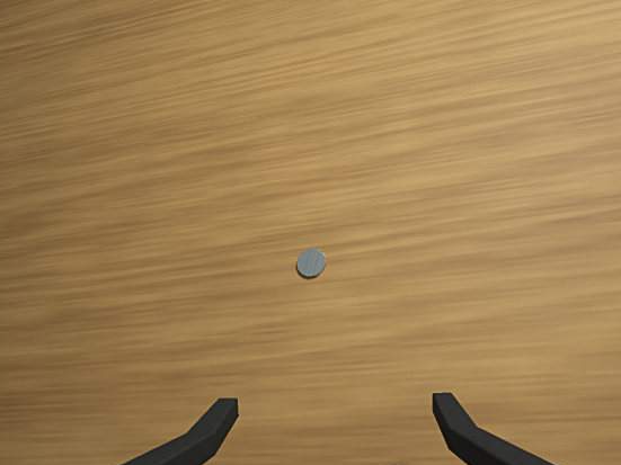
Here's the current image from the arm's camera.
* **tool tip to the coin (centimeters):** 9.4
* **pixel (176, 56) along-axis offset from the jaw tips (centimeters):** 17.7
* **left/right shift for pixel (107, 408) (centimeters; positive means right):** -14.2
